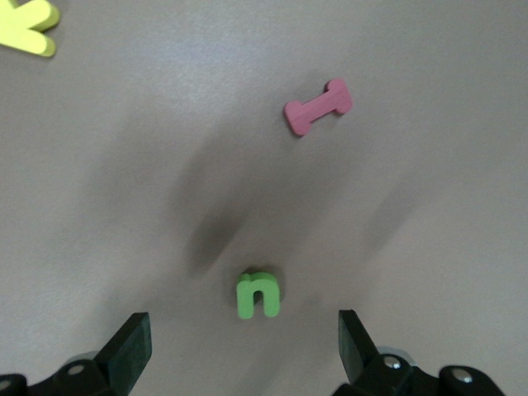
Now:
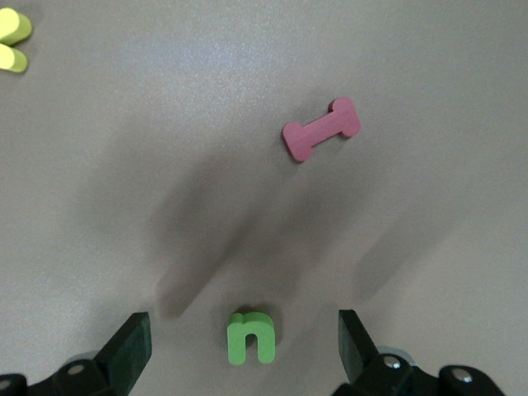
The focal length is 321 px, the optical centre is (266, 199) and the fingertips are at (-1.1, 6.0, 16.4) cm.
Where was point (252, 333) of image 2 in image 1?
[259, 290]
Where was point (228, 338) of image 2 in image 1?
[237, 295]
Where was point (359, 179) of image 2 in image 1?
[352, 152]
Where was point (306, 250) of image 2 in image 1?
[307, 217]
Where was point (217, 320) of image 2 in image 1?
[227, 280]
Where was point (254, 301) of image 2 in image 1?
[260, 262]
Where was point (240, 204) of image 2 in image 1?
[247, 176]
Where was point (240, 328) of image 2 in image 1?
[248, 286]
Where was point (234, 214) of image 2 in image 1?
[240, 187]
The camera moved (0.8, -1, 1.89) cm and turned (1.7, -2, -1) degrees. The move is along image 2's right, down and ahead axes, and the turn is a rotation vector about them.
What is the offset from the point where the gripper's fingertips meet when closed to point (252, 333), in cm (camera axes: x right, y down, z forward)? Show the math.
Match in image 1: (259, 290)
Lens distortion: small
With the camera's turn undone = (259, 290) rotated by (-1.7, 2, 1) degrees = (269, 300)
Disparity in y = 300 − 333 = -33 px
Pixels from centre = 300 − 199 = 101 px
Depth = (focal length × move down − pixels from centre × move ahead) / disparity = (321 × (-1) − 101 × 1.89) / (-33) = (-321 − 190.89) / (-33) = -511.89 / (-33) = 15.5 cm
Right of the camera = (x − centre x) × depth / focal length = (252 − 266) × 15.5 / 321 = -0.7 cm
Down from the camera = (y − centre y) × depth / focal length = (333 − 199) × 15.5 / 321 = 6.5 cm
From the fingertips = (right, down, depth) − fingertips = (-0.7, 6.5, 15.5) − (-1.1, 6.0, 16.4) = (0.4, 0.5, -0.9) cm
Is that point where the fingertips would close? yes
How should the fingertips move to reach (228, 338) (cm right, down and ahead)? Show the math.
Match in image 1: (237, 295)
Lens distortion: small
With the camera's turn undone = (237, 295) rotated by (-1.7, 2, 1) degrees = (246, 305)
Disparity in y = 305 − 338 = -33 px
Pixels from centre = 305 − 199 = 106 px
Depth = (focal length × move down − pixels from centre × move ahead) / disparity = (321 × (-1) − 106 × 1.89) / (-33) = (-321 − 200.34) / (-33) = -521.34 / (-33) = 15.8 cm
Right of the camera = (x − centre x) × depth / focal length = (228 − 266) × 15.8 / 321 = -1.9 cm
Down from the camera = (y − centre y) × depth / focal length = (338 − 199) × 15.8 / 321 = 6.8 cm
From the fingertips = (right, down, depth) − fingertips = (-1.9, 6.8, 15.8) − (-1.1, 6.0, 16.4) = (-0.8, 0.8, -0.6) cm
Is that point where the fingertips would close? yes
